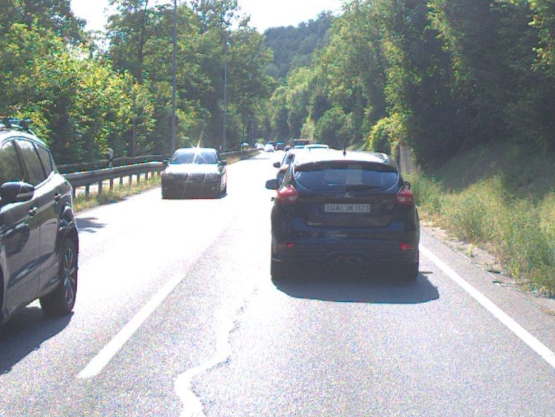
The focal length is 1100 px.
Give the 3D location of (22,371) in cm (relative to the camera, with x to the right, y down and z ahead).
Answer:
(-174, 105, 769)

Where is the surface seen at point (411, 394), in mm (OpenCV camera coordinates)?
(845, 1108, 6928)

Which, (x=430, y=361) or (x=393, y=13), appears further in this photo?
(x=393, y=13)

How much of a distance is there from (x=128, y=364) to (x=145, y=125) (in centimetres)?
5602

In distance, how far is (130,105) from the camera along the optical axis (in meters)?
56.3

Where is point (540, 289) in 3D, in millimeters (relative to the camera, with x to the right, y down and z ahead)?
(2904, 856, 12061)

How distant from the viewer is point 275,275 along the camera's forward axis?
13.0 m

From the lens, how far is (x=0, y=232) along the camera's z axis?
31.2ft

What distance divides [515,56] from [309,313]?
1801cm

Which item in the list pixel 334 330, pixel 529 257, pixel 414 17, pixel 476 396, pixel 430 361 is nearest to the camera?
pixel 476 396

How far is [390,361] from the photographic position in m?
7.90

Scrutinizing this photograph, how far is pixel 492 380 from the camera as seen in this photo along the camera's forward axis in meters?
7.34

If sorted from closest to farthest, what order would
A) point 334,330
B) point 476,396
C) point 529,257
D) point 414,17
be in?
1. point 476,396
2. point 334,330
3. point 529,257
4. point 414,17

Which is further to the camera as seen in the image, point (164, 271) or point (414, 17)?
point (414, 17)

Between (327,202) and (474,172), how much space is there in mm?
20662

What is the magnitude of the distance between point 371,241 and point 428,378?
5.06m

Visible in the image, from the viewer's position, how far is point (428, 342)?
28.7 feet

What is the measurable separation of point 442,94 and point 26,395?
32.8 meters

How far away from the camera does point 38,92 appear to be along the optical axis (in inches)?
1631

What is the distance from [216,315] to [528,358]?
313 cm

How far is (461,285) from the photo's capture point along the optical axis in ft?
40.4

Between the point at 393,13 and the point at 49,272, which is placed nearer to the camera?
the point at 49,272

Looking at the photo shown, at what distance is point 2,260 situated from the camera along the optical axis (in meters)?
9.20
